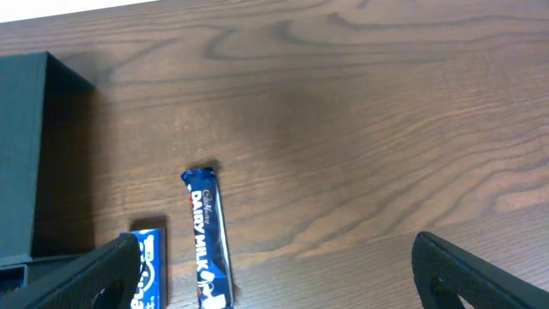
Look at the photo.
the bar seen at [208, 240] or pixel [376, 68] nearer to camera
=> Out of the bar seen at [208, 240] and pixel [376, 68], closest to the camera is the bar seen at [208, 240].
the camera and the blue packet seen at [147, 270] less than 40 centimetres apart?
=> Yep
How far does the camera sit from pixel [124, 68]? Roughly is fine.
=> In this image, the depth of pixel [124, 68] is roughly 34 centimetres.
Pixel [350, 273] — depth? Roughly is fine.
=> The camera is separated from pixel [350, 273] by 28 centimetres.
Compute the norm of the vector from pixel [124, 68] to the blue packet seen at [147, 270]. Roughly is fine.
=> The real-world distance between pixel [124, 68] and the blue packet seen at [147, 270] is approximately 24 centimetres.
